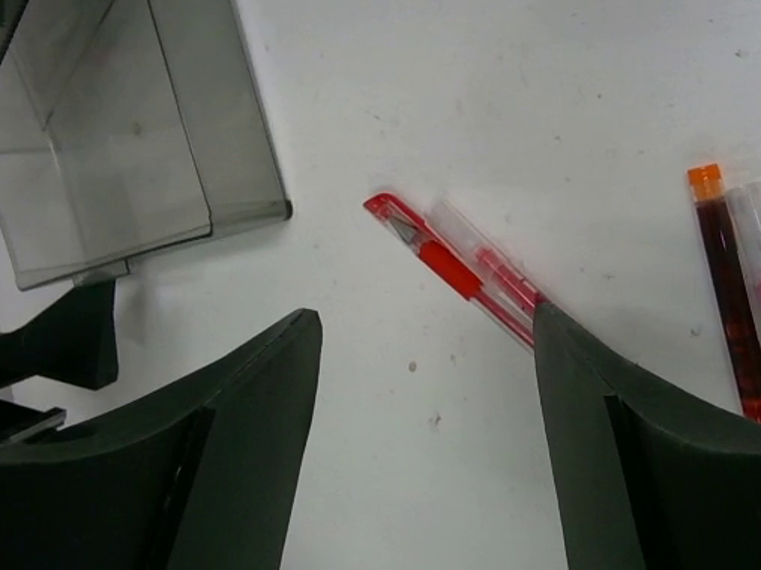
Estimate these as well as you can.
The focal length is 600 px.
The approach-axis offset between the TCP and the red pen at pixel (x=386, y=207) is 4 in.
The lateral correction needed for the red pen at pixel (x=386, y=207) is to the left.
